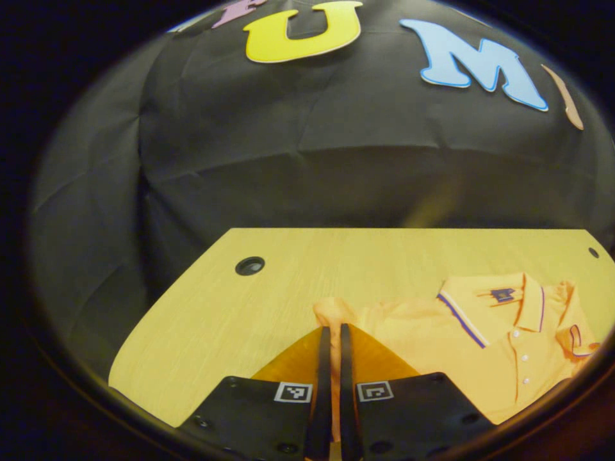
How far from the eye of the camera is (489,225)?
0.341 metres

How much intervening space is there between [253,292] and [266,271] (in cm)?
5.3

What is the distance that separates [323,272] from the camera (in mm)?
304

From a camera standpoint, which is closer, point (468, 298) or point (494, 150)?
point (468, 298)

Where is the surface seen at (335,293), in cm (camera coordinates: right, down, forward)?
(3.5, 9.5, 25.7)

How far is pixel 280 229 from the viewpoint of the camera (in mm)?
463

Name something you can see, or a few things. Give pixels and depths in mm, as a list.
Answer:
- wooden table [371,256]: 321 mm
- orange polo shirt [468,346]: 130 mm

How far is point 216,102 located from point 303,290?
23.14 inches

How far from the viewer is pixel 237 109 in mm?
425

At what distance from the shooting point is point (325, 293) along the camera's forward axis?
261 millimetres

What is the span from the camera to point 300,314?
0.232m

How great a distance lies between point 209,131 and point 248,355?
23.41 inches

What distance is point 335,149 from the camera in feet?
1.330

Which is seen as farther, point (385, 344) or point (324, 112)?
point (324, 112)

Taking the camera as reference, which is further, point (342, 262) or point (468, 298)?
point (342, 262)

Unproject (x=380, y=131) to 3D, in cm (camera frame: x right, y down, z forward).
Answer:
(14.4, -23.5, 35.8)

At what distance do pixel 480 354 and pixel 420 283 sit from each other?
0.470ft

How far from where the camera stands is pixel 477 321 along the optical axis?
0.150m
